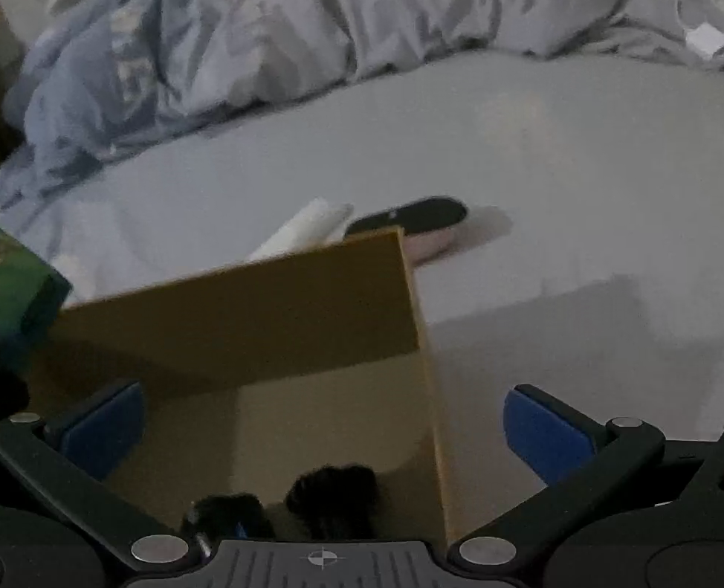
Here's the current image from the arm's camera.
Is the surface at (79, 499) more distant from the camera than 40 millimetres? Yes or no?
Yes
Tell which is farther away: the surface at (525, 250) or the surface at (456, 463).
surface at (525, 250)
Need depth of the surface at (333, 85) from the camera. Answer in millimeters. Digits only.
862
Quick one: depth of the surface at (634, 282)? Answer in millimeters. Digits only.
405
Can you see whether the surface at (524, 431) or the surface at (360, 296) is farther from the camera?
surface at (360, 296)
